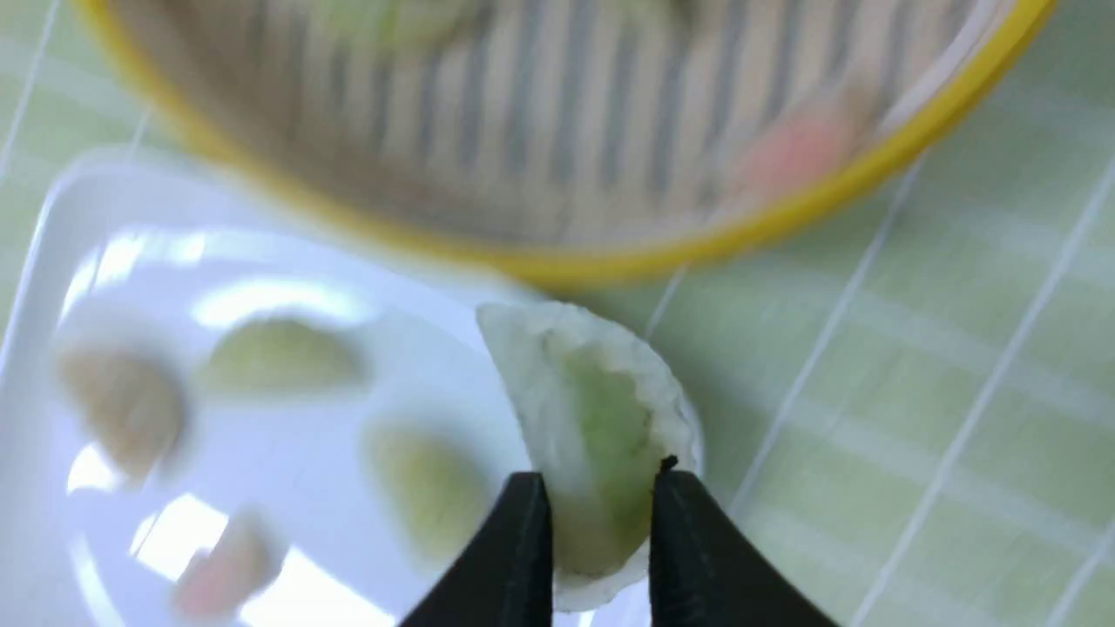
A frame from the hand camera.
The plate near x=168, y=259 is how far from the pale green dumpling near x=284, y=358? In centimetres, please. Digits only. -> 5.1
Edge to edge, how wide is the pale green dumpling near x=284, y=358? In centimetres, please. Digits only. -> 2.5
What's the z-distance of the pale green dumpling near x=284, y=358 from the camera? In centimetres, please. Digits only. -> 25.1
